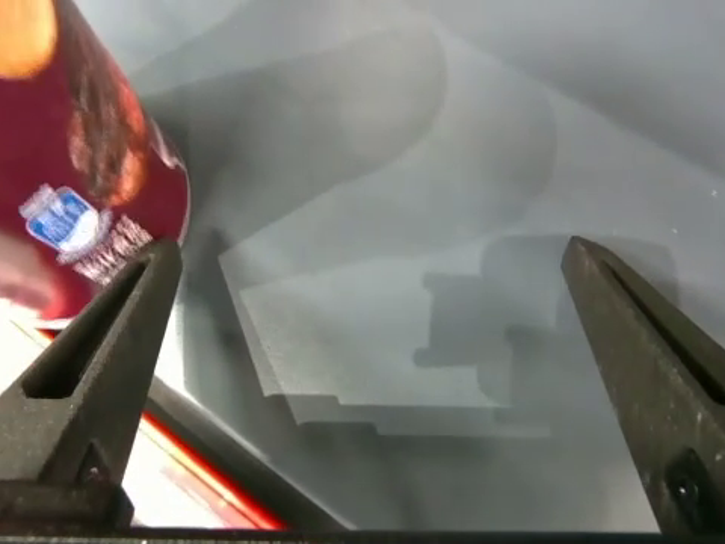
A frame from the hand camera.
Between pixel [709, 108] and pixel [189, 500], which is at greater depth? pixel [709, 108]
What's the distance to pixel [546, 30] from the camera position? 16.6 centimetres
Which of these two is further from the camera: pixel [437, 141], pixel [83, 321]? pixel [437, 141]
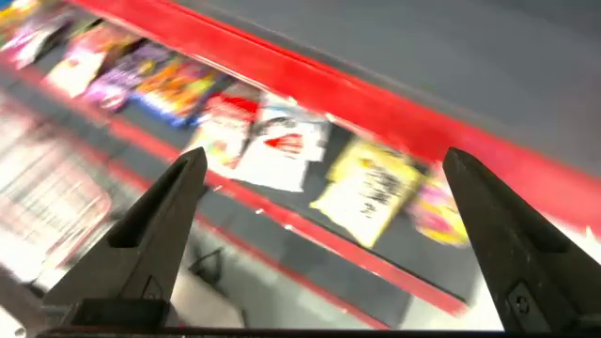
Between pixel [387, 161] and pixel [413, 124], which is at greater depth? pixel [387, 161]
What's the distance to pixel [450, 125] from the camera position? 21.8 centimetres
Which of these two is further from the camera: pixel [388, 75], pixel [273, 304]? pixel [273, 304]
